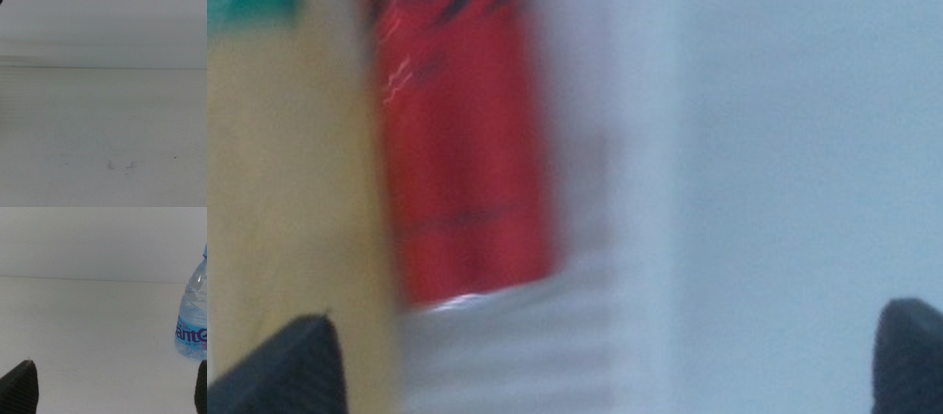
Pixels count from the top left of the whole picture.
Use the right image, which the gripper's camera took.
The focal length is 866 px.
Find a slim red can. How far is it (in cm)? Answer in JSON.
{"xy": [451, 75], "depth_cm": 26.3}
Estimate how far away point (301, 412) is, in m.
0.102
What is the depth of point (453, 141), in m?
0.264
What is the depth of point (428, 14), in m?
0.261
